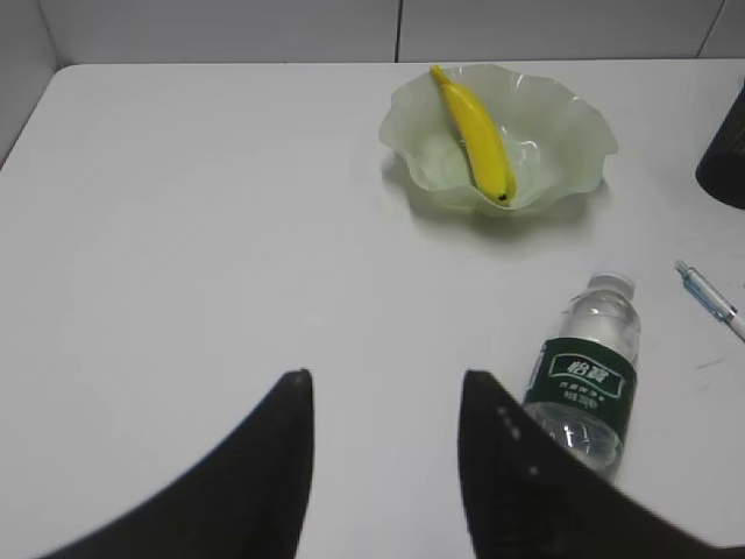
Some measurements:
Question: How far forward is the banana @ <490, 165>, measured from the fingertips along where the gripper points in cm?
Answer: 39.0 cm

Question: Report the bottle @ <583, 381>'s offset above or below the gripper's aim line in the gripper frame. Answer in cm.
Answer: down by 11.5 cm

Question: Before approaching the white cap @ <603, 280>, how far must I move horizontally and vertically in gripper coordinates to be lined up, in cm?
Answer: right by 16.4 cm / down by 9.0 cm

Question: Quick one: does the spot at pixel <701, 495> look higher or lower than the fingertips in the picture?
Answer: lower

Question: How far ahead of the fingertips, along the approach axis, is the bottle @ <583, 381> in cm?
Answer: 19.5 cm

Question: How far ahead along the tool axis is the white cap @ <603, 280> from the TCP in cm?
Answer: 28.8 cm

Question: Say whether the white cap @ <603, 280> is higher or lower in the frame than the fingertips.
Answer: higher

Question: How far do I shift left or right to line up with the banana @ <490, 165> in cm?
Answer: right by 9.6 cm

